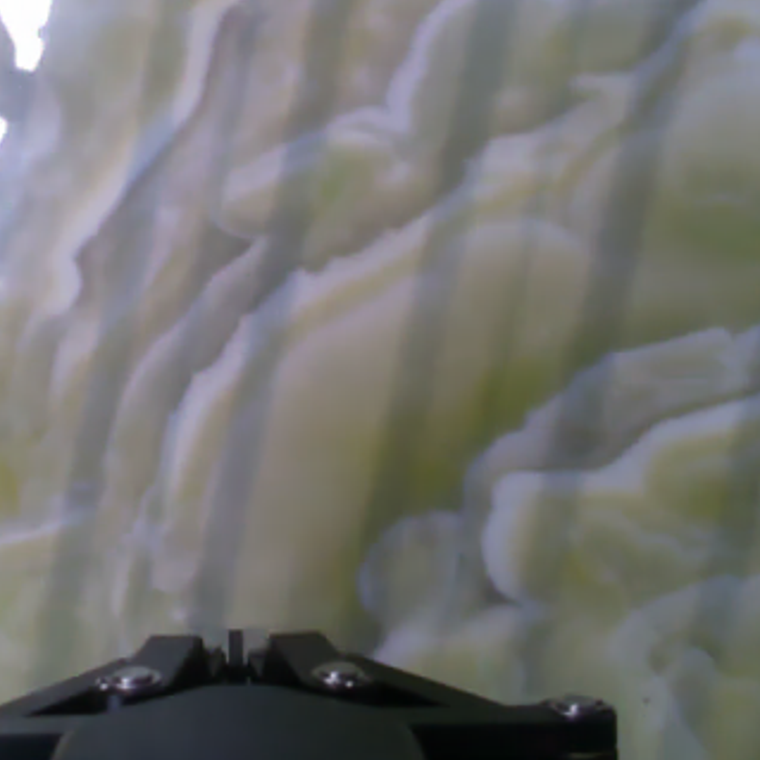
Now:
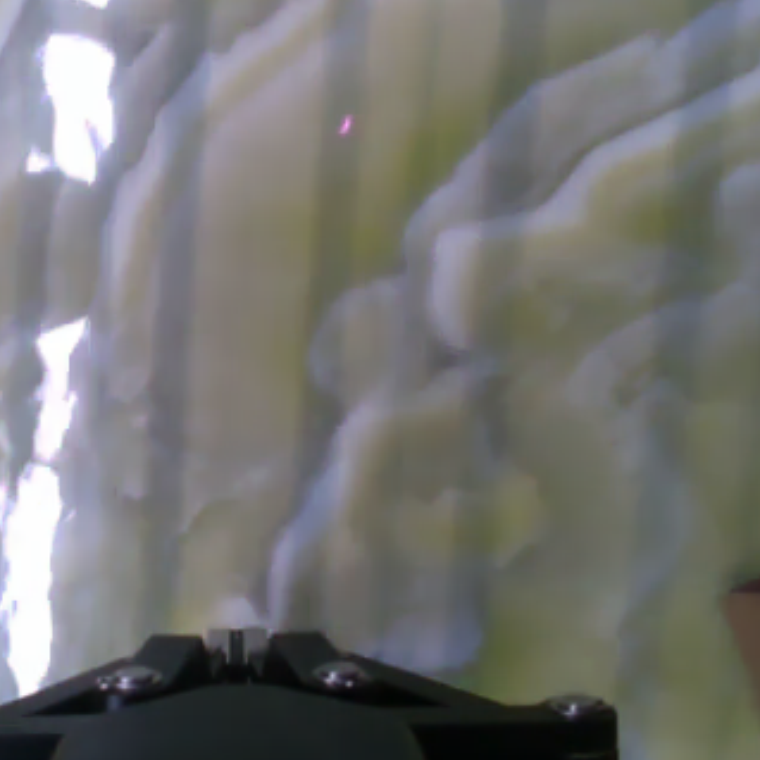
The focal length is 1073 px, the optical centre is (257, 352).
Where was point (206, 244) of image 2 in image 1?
[271, 451]
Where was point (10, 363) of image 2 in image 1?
[55, 540]
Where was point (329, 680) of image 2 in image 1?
on the gripper
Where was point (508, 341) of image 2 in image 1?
[557, 590]
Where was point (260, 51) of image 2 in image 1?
[350, 279]
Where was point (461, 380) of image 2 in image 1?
[506, 618]
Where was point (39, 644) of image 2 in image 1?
out of view
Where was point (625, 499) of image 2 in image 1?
[652, 757]
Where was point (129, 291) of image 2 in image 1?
[187, 485]
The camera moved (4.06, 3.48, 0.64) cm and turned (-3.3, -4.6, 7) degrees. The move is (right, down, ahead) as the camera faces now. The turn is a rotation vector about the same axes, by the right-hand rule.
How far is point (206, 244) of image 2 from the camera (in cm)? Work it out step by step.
In image 1: (271, 451)
Lens distortion: small
Without the rotation = (271, 451) rotated by (3.3, 4.6, -7) degrees = (365, 382)
Disparity in x = 365 − 206 = 159 px
Pixels from centre = 365 − 257 = 108 px
Depth = (focal length × move right − pixels from centre × move ahead) / disparity = (1073 × 4.06 − 108 × 0.64) / 159 = (4356.38 − 69.12) / 159 = 4287.26 / 159 = 27.0 cm
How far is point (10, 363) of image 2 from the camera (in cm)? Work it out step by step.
In image 1: (55, 540)
Lens distortion: small
Without the rotation = (55, 540) rotated by (3.3, 4.6, -7) degrees = (164, 493)
Disparity in x = 164 − 10 = 154 px
Pixels from centre = 164 − 257 = -93 px
Depth = (focal length × move right − pixels from centre × move ahead) / disparity = (1073 × 4.06 − (-93) × 0.64) / 154 = (4356.38 − (-59.52)) / 154 = 4415.9 / 154 = 28.7 cm
